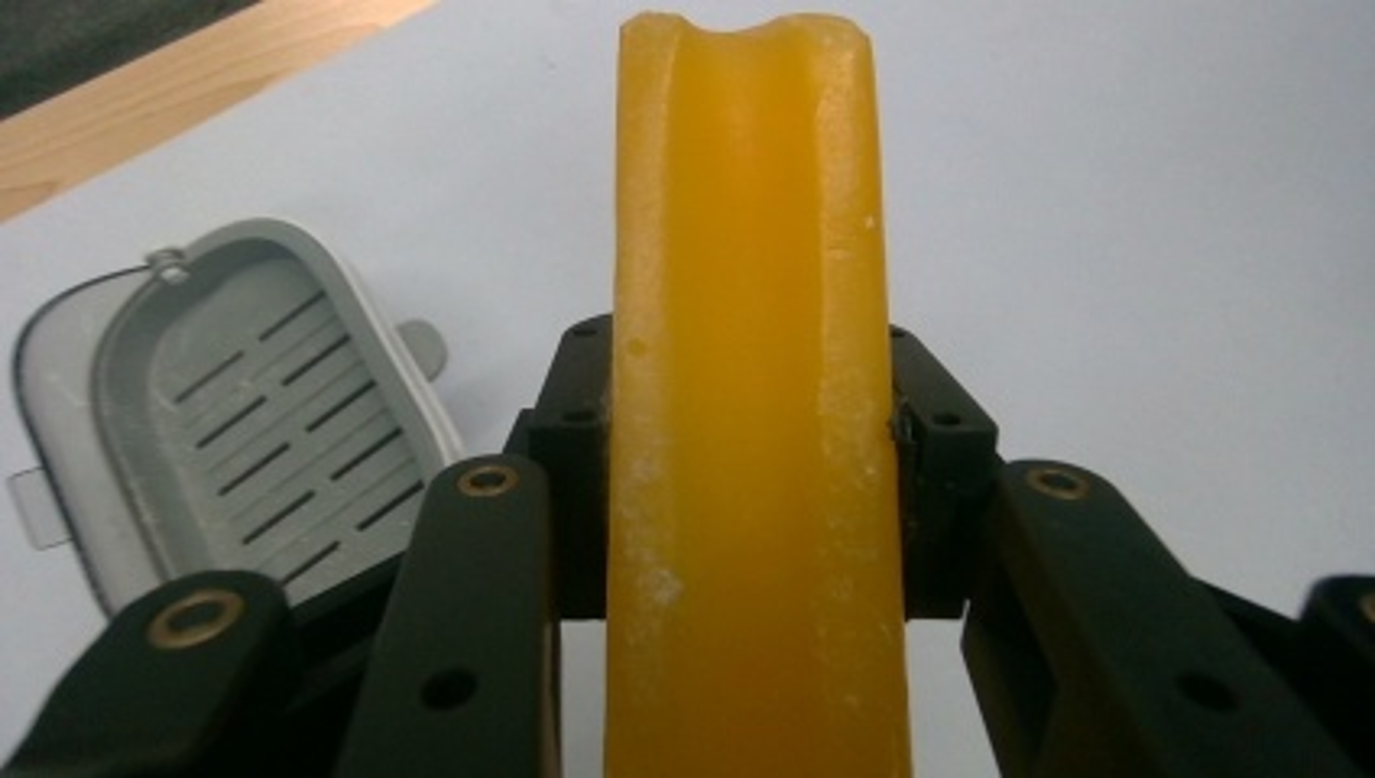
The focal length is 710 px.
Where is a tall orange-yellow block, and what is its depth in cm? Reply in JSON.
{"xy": [757, 679], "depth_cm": 7.4}
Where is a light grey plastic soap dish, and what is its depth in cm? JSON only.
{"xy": [244, 439], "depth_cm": 20.4}
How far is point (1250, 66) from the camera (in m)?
0.297
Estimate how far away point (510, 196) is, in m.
0.262
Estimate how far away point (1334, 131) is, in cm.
28.9
